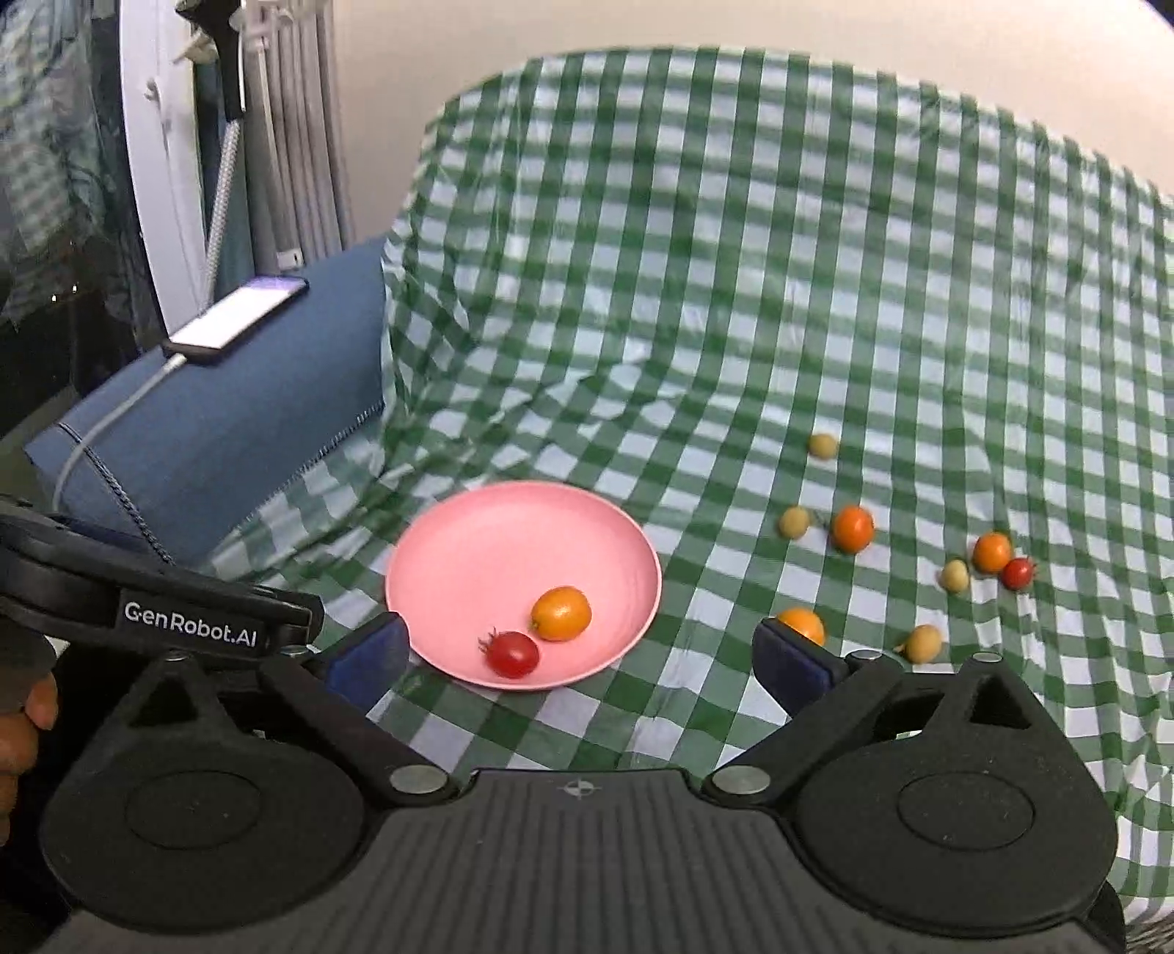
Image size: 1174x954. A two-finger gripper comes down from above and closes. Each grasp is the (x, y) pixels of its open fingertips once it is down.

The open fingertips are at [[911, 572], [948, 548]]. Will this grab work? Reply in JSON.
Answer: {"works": false, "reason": "misses"}

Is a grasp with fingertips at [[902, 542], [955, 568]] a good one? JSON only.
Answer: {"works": false, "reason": "slips"}

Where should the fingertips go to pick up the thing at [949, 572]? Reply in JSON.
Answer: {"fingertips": [[936, 564], [968, 600]]}

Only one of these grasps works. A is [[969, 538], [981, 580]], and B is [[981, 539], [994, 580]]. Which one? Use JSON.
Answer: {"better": "B", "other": "slips"}

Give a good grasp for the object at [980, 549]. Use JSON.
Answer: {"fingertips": [[966, 545], [1032, 591]]}

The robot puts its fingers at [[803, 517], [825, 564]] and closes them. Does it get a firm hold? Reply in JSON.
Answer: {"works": false, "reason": "misses"}

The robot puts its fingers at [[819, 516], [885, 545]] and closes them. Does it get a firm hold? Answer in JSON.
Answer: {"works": true}

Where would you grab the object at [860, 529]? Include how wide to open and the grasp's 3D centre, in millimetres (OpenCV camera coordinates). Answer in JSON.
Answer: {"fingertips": [[825, 515], [880, 551]], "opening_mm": 61, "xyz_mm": [239, 38, 438]}

